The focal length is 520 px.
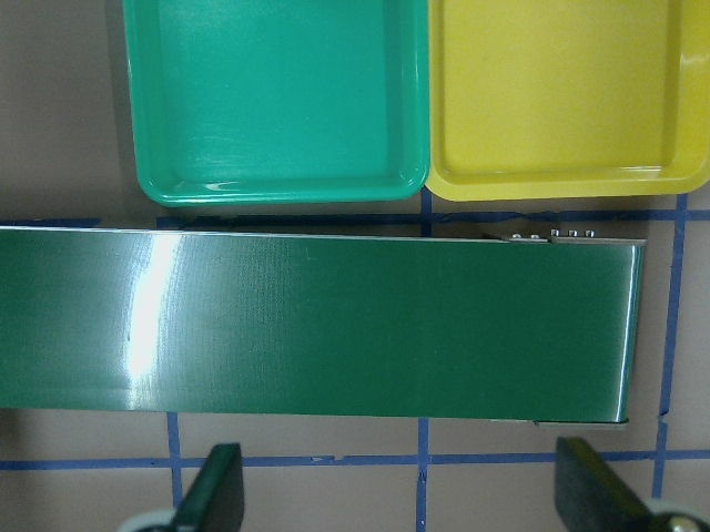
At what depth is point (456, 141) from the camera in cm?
46.4

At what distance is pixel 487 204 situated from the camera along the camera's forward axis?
1.553 feet

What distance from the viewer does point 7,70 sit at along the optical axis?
0.452 metres

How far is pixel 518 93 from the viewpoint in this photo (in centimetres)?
45.8

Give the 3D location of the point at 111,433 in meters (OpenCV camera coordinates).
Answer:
(-0.241, 0.165, 0.506)

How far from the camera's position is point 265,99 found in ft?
1.492

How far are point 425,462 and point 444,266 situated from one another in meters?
0.220

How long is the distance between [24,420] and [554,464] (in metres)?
0.524

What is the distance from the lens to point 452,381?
0.425 meters

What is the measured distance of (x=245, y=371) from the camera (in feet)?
1.389

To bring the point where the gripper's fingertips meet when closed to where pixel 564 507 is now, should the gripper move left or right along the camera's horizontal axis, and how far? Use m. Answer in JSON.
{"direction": "right", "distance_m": 0.044}

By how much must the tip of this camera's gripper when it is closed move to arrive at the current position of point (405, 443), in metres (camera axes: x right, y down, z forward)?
(0.036, 0.118, 0.349)

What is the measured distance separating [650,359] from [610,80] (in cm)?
26.6

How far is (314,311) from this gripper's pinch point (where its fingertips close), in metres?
0.261

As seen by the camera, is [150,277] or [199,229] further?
[199,229]

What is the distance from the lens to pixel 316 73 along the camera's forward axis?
452mm

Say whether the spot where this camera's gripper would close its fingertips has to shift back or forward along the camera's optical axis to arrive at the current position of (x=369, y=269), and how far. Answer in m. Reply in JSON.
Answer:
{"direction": "forward", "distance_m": 0.251}

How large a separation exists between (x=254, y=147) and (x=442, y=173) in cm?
16.8

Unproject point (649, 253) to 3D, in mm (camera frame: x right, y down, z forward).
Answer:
(273, -12, 482)

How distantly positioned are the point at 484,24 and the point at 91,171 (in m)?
0.373

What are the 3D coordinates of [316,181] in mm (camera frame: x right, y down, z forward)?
(-36, -76, 463)

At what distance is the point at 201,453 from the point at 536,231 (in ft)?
1.275

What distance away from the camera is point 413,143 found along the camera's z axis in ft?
1.446

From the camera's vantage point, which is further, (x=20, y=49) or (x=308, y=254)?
(x=20, y=49)

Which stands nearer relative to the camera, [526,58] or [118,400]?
[118,400]
